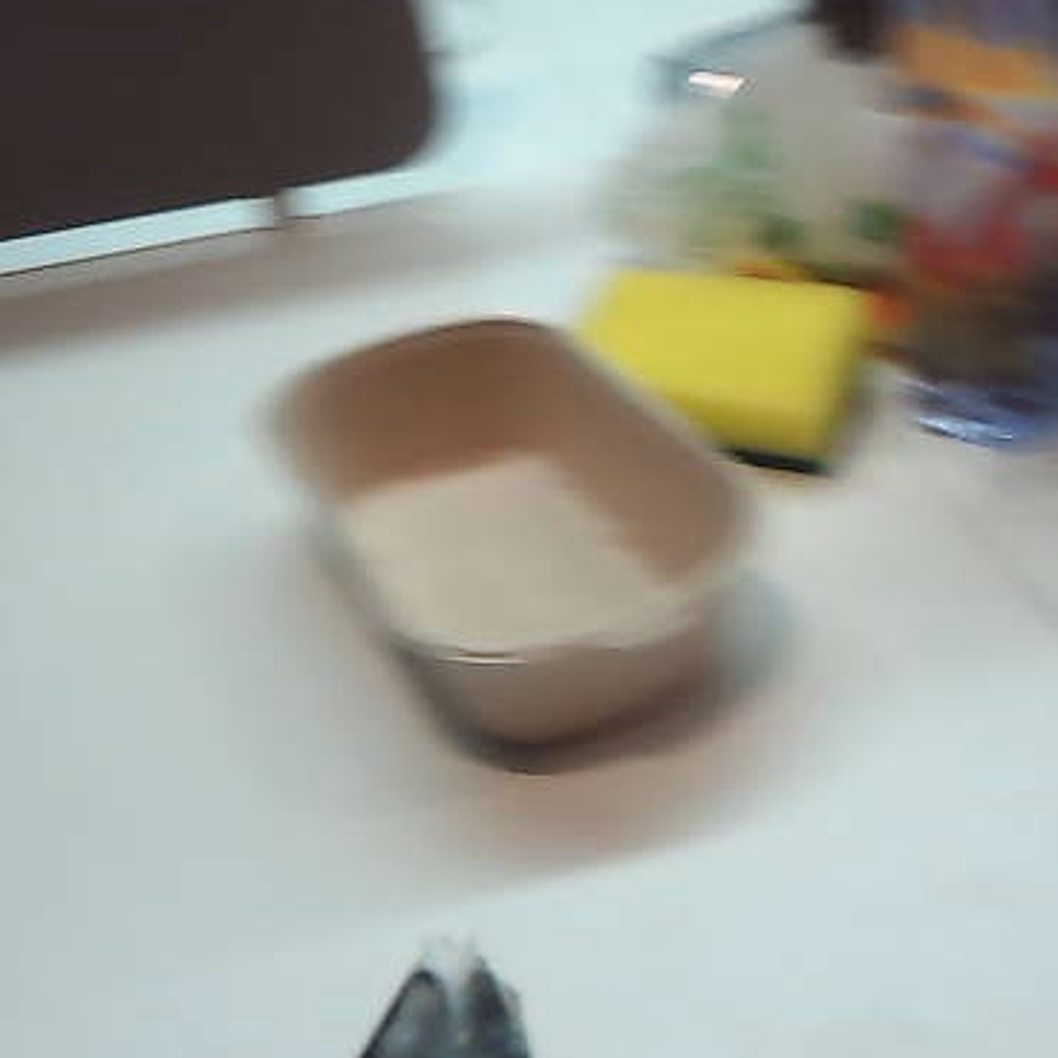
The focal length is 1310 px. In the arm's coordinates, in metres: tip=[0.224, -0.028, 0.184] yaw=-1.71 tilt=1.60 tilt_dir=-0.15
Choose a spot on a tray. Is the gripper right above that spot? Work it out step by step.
Tray: at (508, 534)
Going straight down, the gripper lands: below the image
Error right in the image ~ -0.042 m
Error up in the image ~ 0.308 m
Image right, in the arm's axes = (cos(yaw), sin(yaw)) = (cos(-1.71), sin(-1.71)) = (-0.139, -0.990)
Image up, in the arm's axes = (-sin(yaw), cos(yaw)) = (0.990, -0.139)
Move = error right * image right + error up * image up = -0.042 * (-0.139, -0.990) + 0.308 * (0.990, -0.139) = (0.311, -0.001) m
Goal = tip + move = (0.224, -0.028) + (0.311, -0.001) = (0.535, -0.029) m
Distance to move = sqrt(0.311**2 + (-0.001)**2) = 0.311 m
Lined up (within 0.02 m)? 0.311 >= 0.02, so no
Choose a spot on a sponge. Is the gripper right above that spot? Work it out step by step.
Sponge: at (730, 356)
Going straight down, the gripper lands: below the image
Error right in the image ~ 0.040 m
Error up in the image ~ 0.354 m
Image right, in the arm's axes = (cos(yaw), sin(yaw)) = (cos(-1.71), sin(-1.71)) = (-0.139, -0.990)
Image up, in the arm's axes = (-sin(yaw), cos(yaw)) = (0.990, -0.139)
Move = error right * image right + error up * image up = 0.040 * (-0.139, -0.990) + 0.354 * (0.990, -0.139) = (0.345, -0.089) m
Goal = tip + move = (0.224, -0.028) + (0.345, -0.089) = (0.569, -0.117) m
Distance to move = sqrt(0.345**2 + (-0.089)**2) = 0.356 m
Lined up (within 0.02 m)? 0.356 >= 0.02, so no
